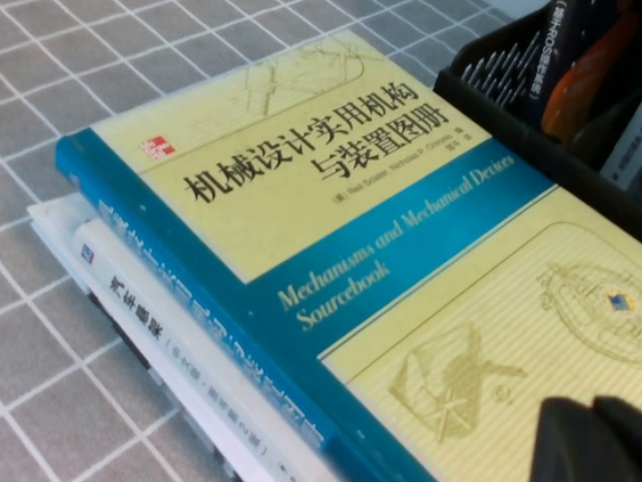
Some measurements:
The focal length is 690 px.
Q: Compare the depth of the spot at pixel (619, 220) and the thinner white book seen at (146, 317). Which is farther?
[A] the spot at pixel (619, 220)
[B] the thinner white book seen at (146, 317)
A: [A] the spot at pixel (619, 220)
Q: Give the range difference of the spot at pixel (84, 179) relative to the spot at pixel (484, 451).
[A] 2.4 cm
[B] 4.7 cm
[C] 6.7 cm
[D] 3.4 cm
A: [C] 6.7 cm
Q: between the spot at pixel (145, 206) and the spot at pixel (603, 423) which is further from camera
[A] the spot at pixel (145, 206)
[B] the spot at pixel (603, 423)
A: [A] the spot at pixel (145, 206)
Q: Less than 70 cm from the camera: is that where the spot at pixel (297, 220) is?
[A] No
[B] Yes
A: [B] Yes
Q: camera to the spot at pixel (71, 148) distance pls
[A] 32.1 cm
[B] 61.5 cm
[C] 225.8 cm
[D] 117.9 cm
A: [A] 32.1 cm
